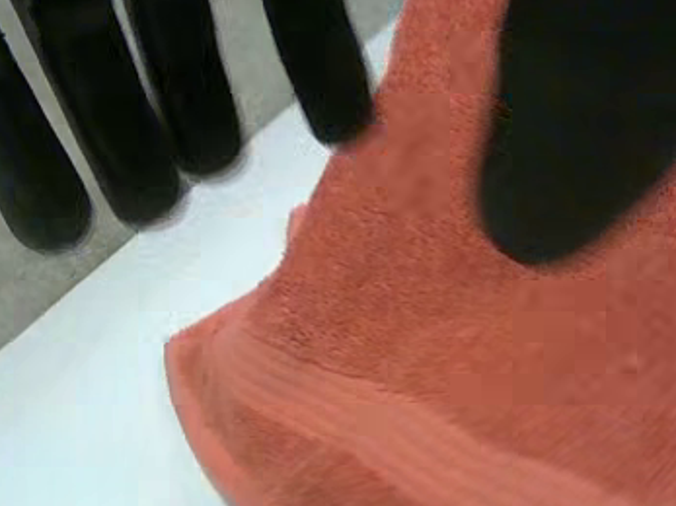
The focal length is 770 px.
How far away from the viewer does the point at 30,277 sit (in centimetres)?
67.8

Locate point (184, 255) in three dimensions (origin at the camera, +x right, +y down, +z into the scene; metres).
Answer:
(-0.124, 0.002, 0.604)

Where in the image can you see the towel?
(575, 446)

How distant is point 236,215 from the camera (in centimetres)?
62.6

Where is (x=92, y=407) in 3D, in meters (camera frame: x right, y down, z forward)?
(-0.151, 0.095, 0.457)

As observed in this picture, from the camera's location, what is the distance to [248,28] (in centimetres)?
82.9

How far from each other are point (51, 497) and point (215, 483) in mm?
117

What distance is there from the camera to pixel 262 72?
842mm

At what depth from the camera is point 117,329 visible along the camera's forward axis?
54.7 cm

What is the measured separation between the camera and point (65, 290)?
0.699 meters

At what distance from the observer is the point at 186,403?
1.264 feet

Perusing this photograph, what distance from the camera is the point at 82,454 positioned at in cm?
41.4
